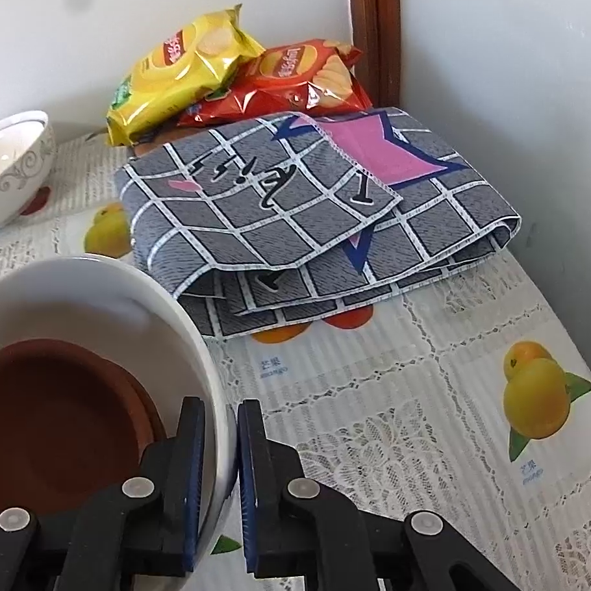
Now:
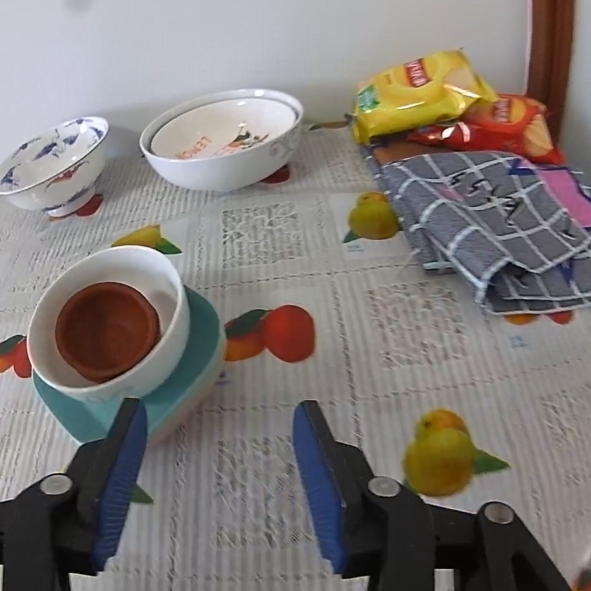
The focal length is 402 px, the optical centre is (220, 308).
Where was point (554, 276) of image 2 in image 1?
[337, 263]
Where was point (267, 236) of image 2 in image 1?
[8, 279]
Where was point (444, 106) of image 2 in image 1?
[200, 78]
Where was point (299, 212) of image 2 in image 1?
[35, 246]
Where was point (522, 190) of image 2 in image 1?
[295, 156]
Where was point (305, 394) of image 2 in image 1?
hidden
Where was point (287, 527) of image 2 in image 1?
out of view
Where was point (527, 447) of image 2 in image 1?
hidden
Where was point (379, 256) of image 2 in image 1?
hidden
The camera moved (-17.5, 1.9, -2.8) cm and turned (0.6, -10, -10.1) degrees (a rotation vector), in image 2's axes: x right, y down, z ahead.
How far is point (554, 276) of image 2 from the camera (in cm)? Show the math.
In image 1: (337, 263)
Lens distortion: too large to triangulate
Depth by eye ≈ 25.8 cm
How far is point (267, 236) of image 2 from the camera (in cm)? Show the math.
In image 1: (8, 279)
Lens distortion: too large to triangulate
Depth by eye ≈ 39.0 cm
